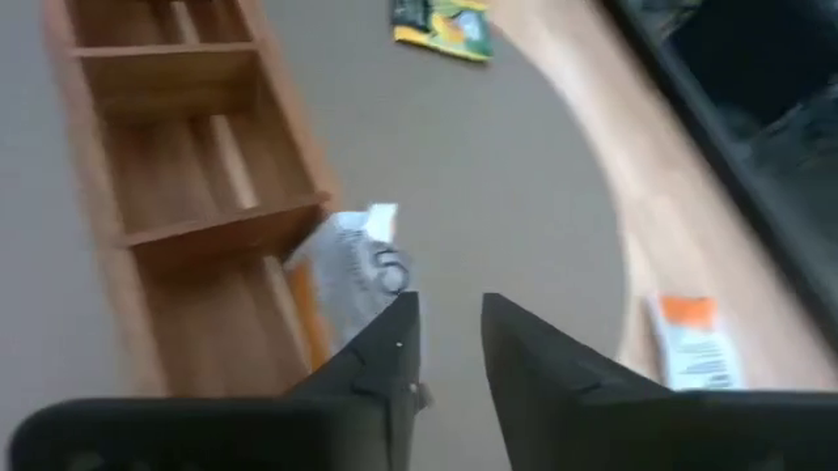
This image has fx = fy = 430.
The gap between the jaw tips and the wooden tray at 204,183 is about 13.8 cm.
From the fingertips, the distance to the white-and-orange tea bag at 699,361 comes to 23.8 cm.
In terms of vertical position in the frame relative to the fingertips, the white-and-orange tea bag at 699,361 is further down.
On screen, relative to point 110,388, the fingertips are higher.
